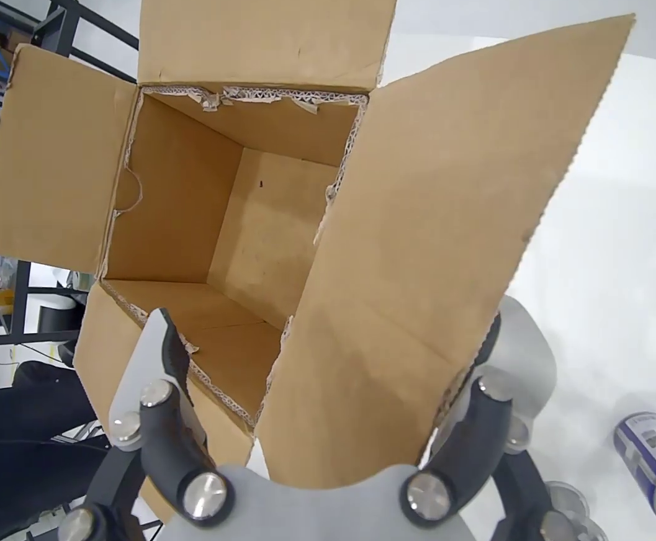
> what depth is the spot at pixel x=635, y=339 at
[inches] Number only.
8.3
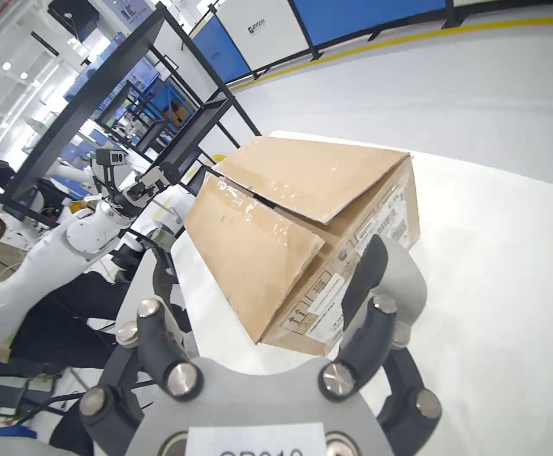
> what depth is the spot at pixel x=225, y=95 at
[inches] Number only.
32.2
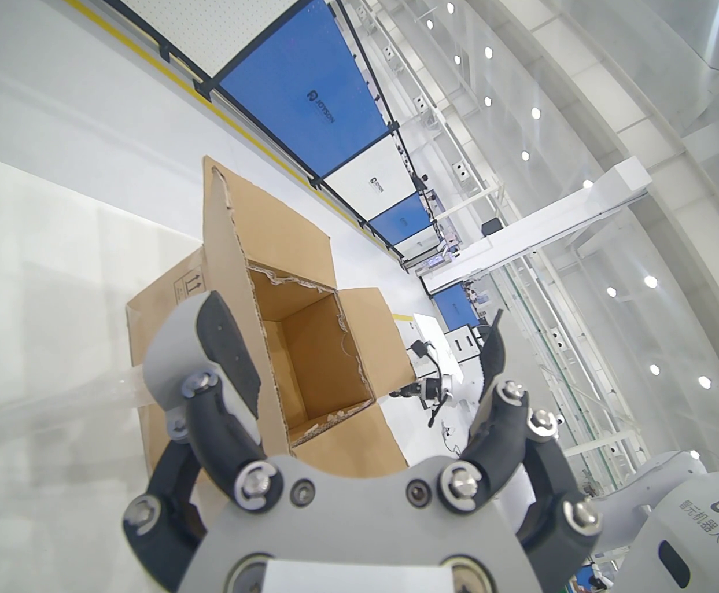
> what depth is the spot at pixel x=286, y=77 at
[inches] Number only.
76.4
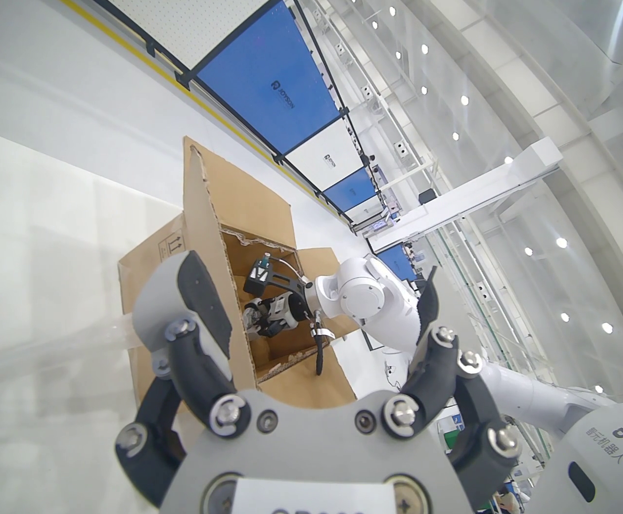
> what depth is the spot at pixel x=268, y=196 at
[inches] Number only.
20.3
